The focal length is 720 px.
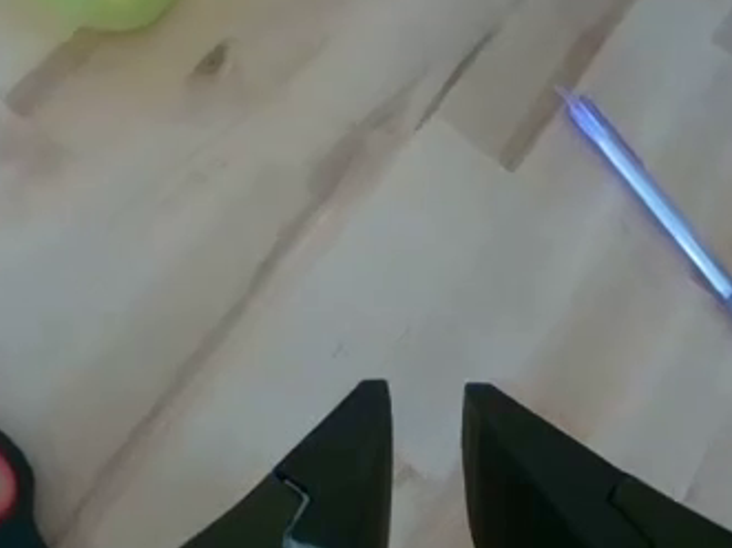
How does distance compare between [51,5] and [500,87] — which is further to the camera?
[500,87]

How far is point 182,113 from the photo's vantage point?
28.4cm

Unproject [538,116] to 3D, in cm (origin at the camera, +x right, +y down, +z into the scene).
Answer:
(7.7, -7.1, 32.2)

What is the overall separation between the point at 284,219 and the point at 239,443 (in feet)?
0.284

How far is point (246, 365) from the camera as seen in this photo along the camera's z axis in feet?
0.854

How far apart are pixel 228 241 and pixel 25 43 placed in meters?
0.112

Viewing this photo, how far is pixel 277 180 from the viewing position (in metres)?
0.285

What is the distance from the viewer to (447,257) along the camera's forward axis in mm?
291

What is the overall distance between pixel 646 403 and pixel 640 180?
99 mm

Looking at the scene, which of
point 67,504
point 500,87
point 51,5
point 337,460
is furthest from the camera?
point 500,87

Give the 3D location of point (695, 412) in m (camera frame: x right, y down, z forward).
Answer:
(0.137, 0.058, 0.296)

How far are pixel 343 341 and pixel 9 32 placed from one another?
0.177 m

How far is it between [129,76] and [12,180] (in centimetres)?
6.1

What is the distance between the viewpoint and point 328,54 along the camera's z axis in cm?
30.7

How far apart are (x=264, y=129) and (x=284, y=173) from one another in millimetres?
20

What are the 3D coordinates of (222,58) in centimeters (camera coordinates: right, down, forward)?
(-5.9, -8.8, 29.5)

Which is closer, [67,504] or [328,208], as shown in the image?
[67,504]

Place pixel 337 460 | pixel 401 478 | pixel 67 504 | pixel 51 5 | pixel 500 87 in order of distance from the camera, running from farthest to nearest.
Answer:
pixel 500 87, pixel 51 5, pixel 401 478, pixel 67 504, pixel 337 460

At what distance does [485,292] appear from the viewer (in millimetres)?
290

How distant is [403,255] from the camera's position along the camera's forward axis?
0.287 m

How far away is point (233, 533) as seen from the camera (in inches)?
2.42

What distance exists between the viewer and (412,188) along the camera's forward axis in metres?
0.297

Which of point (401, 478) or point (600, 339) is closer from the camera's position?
point (401, 478)
